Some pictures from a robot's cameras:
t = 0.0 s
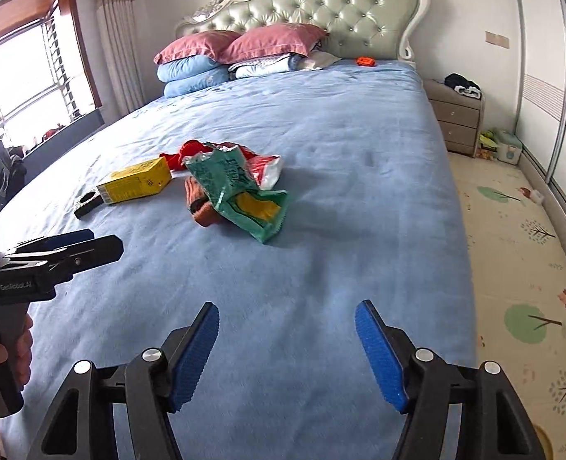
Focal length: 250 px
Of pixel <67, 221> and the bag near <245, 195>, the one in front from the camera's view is the bag near <245, 195>.
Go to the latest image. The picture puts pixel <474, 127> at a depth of one hundred sixteen centimetres.
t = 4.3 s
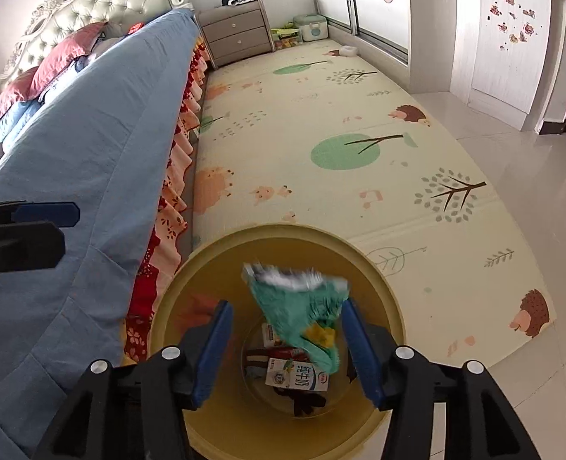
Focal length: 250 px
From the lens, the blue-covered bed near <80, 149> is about twenty-nine centimetres away.
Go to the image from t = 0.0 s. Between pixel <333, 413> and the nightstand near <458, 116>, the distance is one hundred seventy-one centimetres.
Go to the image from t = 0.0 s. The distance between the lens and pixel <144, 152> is fifty-three centimetres.
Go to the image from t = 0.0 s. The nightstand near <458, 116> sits one hundred eighteen centimetres from the camera.
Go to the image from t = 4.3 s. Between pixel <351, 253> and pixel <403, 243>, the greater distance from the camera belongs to pixel <403, 243>.
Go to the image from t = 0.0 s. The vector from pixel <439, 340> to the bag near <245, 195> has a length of nineteen centimetres.
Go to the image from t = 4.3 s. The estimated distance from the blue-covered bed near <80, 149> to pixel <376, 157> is seventy-two centimetres.
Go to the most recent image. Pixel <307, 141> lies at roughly seventy-eight centimetres from the camera.
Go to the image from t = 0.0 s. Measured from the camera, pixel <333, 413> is eleven centimetres away.
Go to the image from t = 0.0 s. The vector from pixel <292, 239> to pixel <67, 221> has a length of forty-three centimetres.
